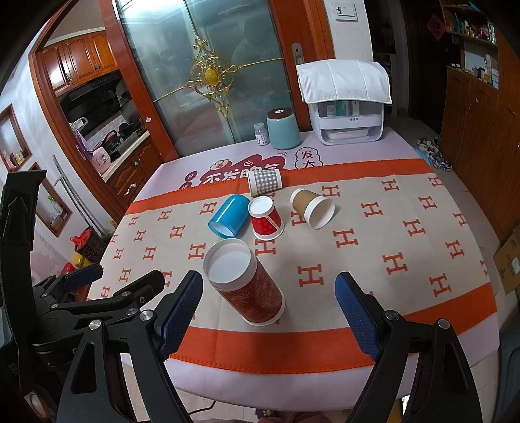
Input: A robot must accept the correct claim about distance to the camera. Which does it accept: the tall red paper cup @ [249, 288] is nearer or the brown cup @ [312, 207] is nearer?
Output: the tall red paper cup is nearer
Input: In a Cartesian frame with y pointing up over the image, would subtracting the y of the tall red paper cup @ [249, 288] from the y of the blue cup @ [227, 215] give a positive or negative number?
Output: positive
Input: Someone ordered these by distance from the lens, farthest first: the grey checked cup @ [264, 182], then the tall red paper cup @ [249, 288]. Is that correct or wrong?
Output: correct
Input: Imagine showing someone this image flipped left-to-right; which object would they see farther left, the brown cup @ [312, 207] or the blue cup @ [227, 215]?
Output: the brown cup
